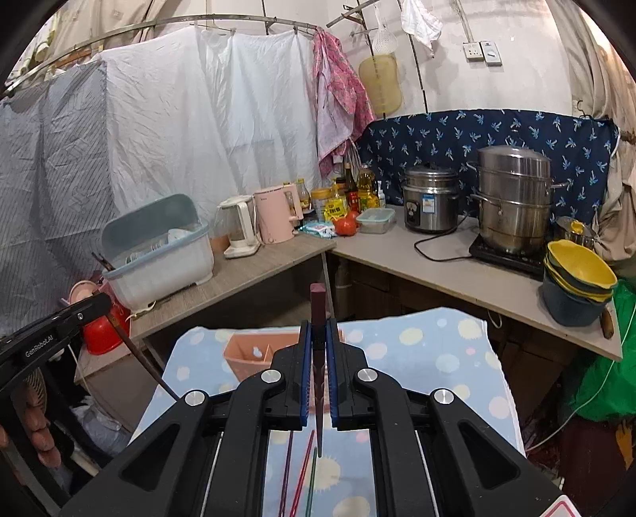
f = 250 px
Input: Which one is farther, camera-wise: pixel 176,127 or pixel 335,85?
a) pixel 176,127
b) pixel 335,85
Output: b
Input: What's the z-distance of pixel 125,251 from the camera?
a) 16.4cm
b) 72.7cm
c) 7.8cm
d) 34.5cm
Output: b
Input: I need to know if pixel 156,257 is closer than 100cm to the camera.
a) No
b) Yes
Output: b
